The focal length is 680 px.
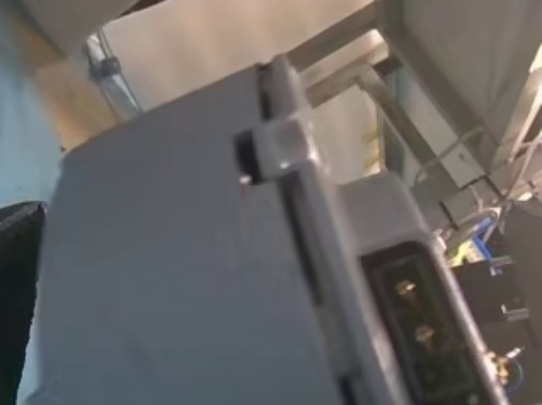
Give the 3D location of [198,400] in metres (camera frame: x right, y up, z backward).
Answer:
(-0.007, -0.019, -0.066)

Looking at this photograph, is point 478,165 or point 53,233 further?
point 478,165

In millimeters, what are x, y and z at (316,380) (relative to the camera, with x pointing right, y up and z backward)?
(4, -17, -64)

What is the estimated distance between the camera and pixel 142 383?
0.07 metres

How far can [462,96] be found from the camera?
1020mm

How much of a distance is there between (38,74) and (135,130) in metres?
0.63

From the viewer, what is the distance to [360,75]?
1167 millimetres

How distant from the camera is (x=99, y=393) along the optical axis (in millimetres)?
68

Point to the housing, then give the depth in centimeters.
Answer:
(198,361), 6.7 centimeters

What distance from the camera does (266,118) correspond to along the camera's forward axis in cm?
8.2

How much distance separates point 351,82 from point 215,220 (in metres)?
1.14

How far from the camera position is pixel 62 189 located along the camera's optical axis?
85 millimetres

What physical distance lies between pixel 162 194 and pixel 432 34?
3.162 ft

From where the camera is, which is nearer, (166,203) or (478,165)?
(166,203)

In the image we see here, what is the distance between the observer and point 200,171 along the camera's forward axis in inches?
3.12

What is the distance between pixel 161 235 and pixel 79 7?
2.501 feet

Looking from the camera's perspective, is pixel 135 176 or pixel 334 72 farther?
pixel 334 72

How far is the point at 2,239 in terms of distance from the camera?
0.274 ft
